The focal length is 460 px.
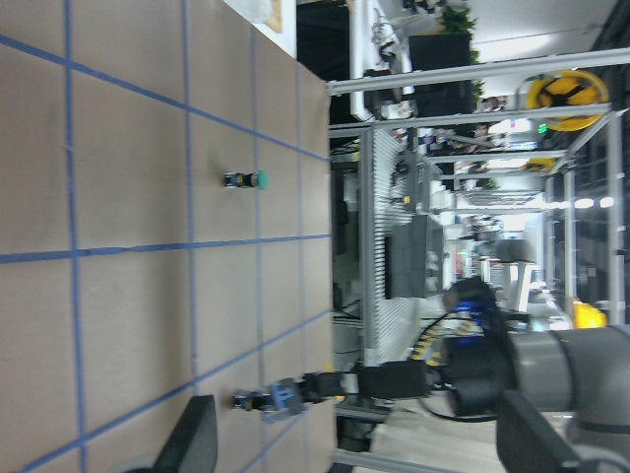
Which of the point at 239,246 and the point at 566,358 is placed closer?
the point at 566,358

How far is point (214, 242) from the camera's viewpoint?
67.2cm

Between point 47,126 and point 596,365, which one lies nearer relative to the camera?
point 596,365

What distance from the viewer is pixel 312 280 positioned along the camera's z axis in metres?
0.897

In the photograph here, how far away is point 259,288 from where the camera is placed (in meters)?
0.756

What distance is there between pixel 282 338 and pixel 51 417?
39.8 cm

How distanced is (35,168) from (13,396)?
22.6cm

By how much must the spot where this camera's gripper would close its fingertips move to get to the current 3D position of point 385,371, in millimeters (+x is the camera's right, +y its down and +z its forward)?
(68, 101, 386)

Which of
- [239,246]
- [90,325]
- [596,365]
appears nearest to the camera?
[596,365]

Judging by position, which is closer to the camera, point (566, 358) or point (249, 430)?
point (566, 358)

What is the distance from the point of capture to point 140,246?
56.6cm

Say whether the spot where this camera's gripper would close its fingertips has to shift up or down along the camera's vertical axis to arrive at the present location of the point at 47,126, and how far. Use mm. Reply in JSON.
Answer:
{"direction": "up", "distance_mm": 174}

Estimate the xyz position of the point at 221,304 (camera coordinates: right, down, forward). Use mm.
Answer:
(-143, 98, 681)

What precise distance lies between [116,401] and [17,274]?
18.6 centimetres

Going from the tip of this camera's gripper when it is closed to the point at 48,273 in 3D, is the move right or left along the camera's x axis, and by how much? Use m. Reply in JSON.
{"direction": "left", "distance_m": 0.291}

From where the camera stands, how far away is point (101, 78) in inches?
20.87

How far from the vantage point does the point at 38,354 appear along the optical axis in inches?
18.16

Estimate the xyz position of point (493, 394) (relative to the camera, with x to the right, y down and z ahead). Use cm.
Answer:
(17.3, 15.4, 44.9)

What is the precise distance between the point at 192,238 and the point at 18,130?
24.7cm

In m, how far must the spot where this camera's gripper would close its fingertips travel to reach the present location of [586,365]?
0.368

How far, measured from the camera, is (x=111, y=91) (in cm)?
54.1

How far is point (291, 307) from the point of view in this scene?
83.4cm

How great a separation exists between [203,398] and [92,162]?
456 mm

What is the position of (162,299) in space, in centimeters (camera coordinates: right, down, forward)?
(-20.1, 7.9, 59.2)

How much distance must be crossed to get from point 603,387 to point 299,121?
66.2cm

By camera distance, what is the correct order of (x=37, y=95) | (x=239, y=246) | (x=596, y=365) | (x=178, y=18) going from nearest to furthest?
(x=596, y=365) < (x=37, y=95) < (x=178, y=18) < (x=239, y=246)

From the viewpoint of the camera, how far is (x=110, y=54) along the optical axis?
54.1cm
